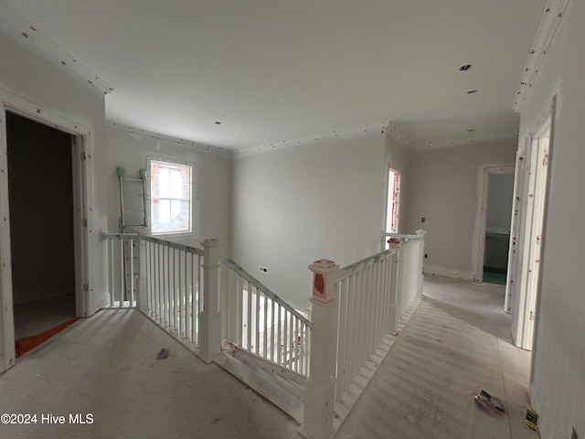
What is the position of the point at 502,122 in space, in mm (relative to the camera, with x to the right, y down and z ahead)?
(3047, -1414, 3369)

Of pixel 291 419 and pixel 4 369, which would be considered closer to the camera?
pixel 291 419

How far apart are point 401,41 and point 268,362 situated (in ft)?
9.23

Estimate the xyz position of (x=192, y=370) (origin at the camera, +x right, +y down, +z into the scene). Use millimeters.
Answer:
(-762, 1151, 1766)

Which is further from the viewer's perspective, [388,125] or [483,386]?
[388,125]

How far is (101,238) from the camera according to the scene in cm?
266

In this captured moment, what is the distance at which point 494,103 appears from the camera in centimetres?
279

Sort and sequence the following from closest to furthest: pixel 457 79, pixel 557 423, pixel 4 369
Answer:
pixel 557 423
pixel 4 369
pixel 457 79

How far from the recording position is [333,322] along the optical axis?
4.14 feet

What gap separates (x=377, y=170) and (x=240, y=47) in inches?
100

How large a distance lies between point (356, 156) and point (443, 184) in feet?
6.75

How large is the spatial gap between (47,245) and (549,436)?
498 cm

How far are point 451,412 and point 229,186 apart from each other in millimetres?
5276

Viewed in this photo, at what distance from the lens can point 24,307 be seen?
2719 mm

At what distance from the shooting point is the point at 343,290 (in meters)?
1.46

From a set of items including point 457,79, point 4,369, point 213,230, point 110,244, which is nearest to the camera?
point 4,369

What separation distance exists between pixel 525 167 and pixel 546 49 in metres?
1.14

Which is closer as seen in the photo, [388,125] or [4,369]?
[4,369]

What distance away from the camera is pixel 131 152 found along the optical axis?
13.2 ft

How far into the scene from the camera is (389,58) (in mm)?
1991

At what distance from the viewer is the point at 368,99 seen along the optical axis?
2744 mm

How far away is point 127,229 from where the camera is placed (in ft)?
13.0

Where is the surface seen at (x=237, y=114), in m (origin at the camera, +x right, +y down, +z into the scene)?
(-0.78, -1.49, 3.29)
